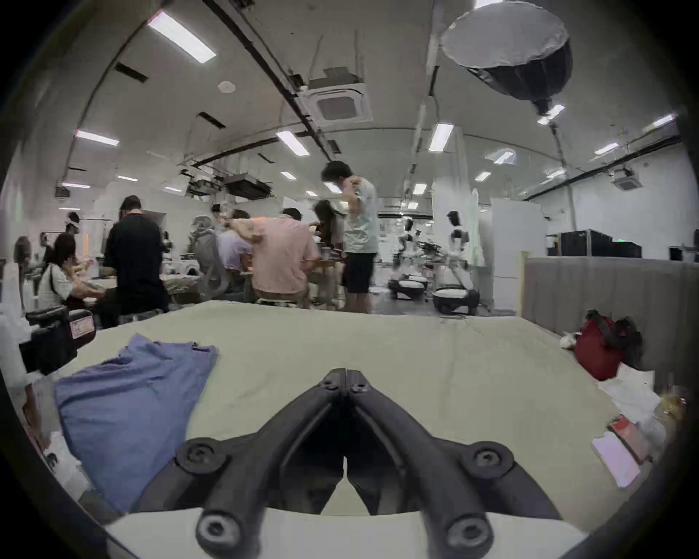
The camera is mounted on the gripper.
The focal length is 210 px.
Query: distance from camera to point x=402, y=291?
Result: 3.77 m.
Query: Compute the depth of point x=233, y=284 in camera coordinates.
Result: 1.73 m.
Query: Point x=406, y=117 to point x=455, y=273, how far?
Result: 4.77 m.
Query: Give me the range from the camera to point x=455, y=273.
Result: 2.85 m.
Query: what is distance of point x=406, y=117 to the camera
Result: 4.51 m.
